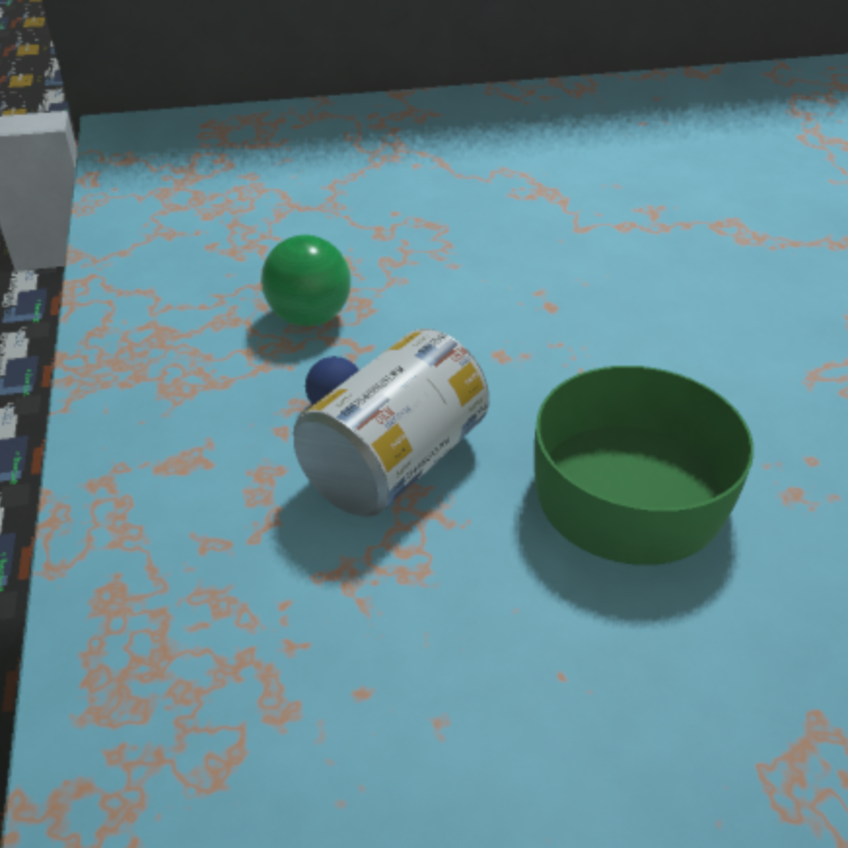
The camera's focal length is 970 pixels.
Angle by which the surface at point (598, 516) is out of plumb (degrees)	2
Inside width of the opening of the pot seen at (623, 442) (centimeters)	12
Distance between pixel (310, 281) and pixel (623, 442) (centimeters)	25
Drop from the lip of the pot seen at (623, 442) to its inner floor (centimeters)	5
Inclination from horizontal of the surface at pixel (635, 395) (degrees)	86
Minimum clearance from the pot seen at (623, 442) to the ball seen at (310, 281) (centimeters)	19
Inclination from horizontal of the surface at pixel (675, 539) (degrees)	84
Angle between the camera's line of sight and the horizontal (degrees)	42
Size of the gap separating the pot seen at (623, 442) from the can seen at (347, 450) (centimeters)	4
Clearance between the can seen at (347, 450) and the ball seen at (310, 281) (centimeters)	9
